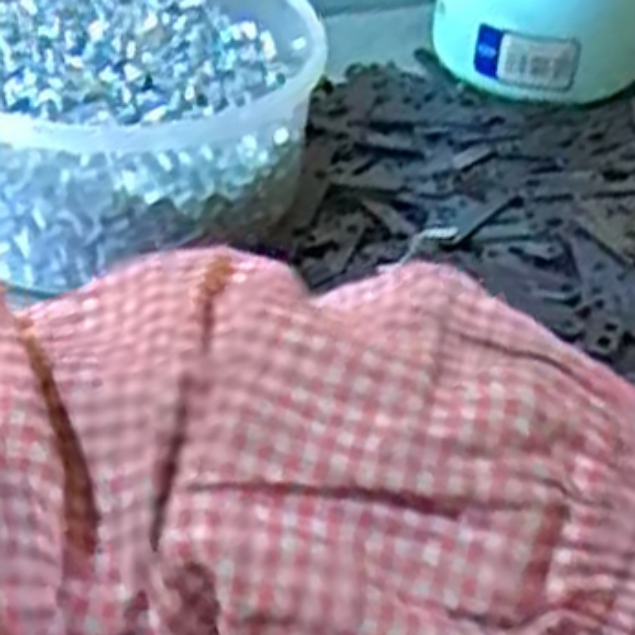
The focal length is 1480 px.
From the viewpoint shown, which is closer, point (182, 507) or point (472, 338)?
point (182, 507)

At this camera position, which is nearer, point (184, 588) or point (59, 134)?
point (184, 588)

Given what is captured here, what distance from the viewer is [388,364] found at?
10.16 inches

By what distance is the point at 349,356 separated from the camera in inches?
10.20

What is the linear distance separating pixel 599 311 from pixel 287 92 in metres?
0.13

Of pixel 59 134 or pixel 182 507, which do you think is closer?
pixel 182 507

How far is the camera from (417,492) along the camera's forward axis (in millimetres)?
248

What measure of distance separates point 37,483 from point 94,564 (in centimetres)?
1.7

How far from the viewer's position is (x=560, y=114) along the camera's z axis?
594 millimetres

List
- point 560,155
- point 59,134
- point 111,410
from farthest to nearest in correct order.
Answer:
point 560,155, point 59,134, point 111,410

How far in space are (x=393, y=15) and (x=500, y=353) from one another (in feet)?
1.41

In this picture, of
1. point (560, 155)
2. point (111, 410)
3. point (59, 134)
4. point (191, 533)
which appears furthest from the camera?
point (560, 155)

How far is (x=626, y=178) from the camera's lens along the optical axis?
54.8 cm

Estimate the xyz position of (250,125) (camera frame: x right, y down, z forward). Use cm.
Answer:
(-2.2, -6.4, 48.9)

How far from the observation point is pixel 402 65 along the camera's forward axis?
63.1cm

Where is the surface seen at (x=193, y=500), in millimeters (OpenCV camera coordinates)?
(-20, 30, 245)

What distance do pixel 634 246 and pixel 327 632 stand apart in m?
0.28

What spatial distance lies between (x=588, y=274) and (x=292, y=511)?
0.830ft

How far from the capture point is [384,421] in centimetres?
25.1

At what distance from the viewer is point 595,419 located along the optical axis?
0.868 feet

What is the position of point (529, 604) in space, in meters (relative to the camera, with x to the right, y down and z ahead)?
(0.035, 0.048, 0.250)

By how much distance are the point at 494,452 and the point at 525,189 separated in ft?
0.98

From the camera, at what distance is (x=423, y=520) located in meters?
0.25
